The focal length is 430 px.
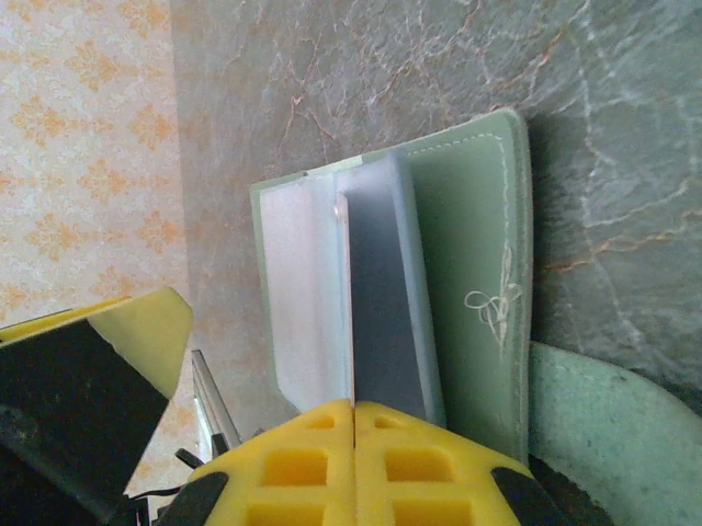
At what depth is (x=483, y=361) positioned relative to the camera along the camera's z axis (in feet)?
0.28

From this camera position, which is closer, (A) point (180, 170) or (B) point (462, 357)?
(B) point (462, 357)

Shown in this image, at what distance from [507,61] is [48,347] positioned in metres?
0.13

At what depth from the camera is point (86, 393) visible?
0.12 m

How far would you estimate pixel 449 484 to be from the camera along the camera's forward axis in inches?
2.37

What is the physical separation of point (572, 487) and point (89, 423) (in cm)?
12.2

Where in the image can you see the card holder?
(472, 242)

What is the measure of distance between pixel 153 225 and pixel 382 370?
57.2 cm

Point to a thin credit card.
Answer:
[349,295]

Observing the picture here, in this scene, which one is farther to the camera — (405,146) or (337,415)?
(405,146)

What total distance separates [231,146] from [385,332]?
0.23 metres

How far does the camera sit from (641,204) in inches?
2.38

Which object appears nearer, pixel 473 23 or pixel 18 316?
pixel 473 23

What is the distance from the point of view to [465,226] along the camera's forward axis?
8.5 cm

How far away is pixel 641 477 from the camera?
6.3cm

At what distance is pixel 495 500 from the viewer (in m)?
0.06

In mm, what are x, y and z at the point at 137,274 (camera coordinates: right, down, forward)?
(-303, 21, 593)

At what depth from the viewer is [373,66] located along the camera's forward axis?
120 mm

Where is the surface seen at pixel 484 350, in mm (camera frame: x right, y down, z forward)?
(25, 18, 84)
